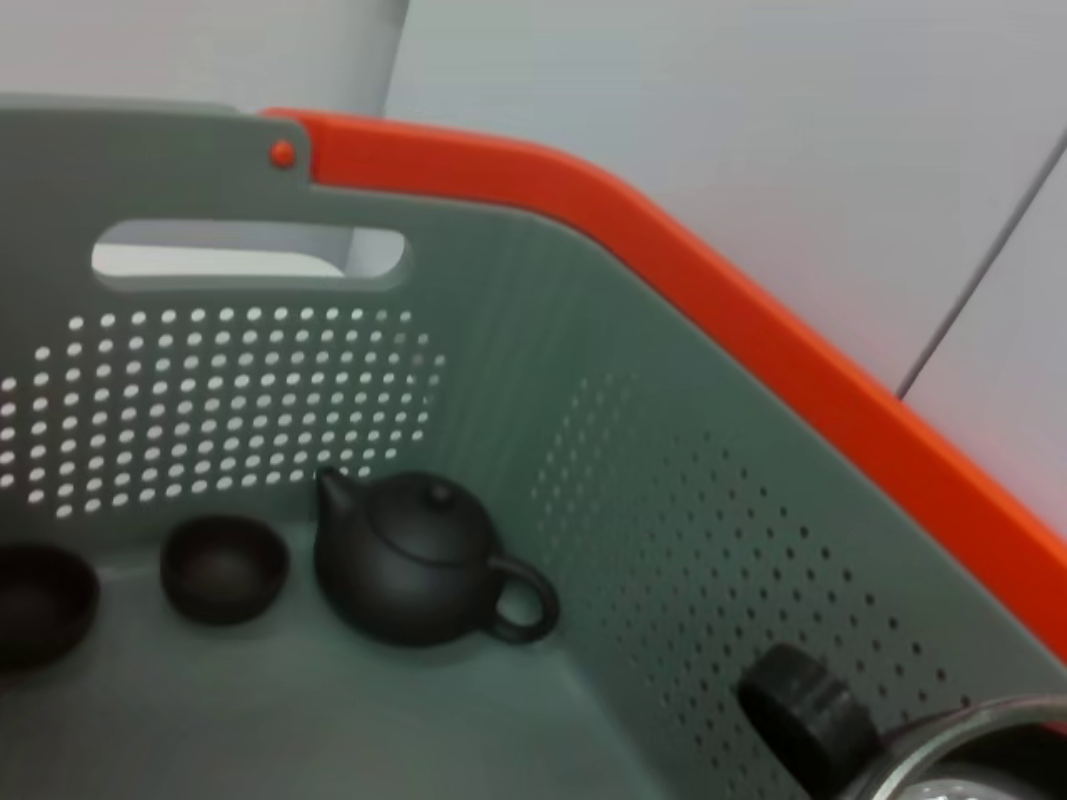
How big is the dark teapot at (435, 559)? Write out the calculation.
Real size ≈ 8.0 cm
Opposite edges: (315, 555), (513, 562)
Apparent size = √((513 - 315)² + (562 - 555)²) = 198 px
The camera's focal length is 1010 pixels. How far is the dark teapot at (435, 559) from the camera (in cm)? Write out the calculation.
Distance = focal length · real size / apparent size = 1010 · 8.0 / 198 = 40.8 cm
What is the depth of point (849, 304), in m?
0.36
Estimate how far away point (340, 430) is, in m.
0.41
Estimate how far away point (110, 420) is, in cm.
35.8
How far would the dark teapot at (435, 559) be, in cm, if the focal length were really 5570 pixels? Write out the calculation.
Distance = focal length · real size / apparent size = 5570 · 8.0 / 198 = 225.1 cm
